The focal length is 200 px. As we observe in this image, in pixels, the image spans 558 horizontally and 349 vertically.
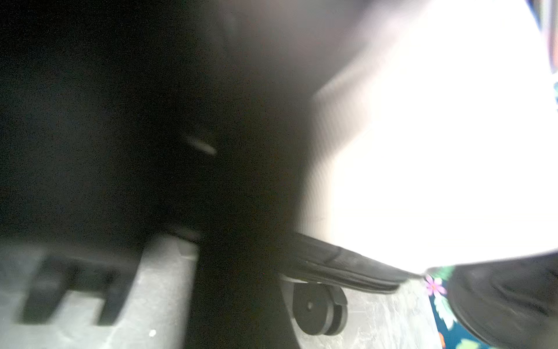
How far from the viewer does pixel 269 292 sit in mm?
79

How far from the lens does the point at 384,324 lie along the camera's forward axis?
1.274ft

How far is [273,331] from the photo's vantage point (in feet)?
0.201

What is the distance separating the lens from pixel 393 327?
0.406 meters

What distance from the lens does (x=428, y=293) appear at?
0.579 meters

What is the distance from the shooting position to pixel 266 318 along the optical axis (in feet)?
0.240

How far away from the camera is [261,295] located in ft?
0.255

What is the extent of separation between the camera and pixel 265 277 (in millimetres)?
105
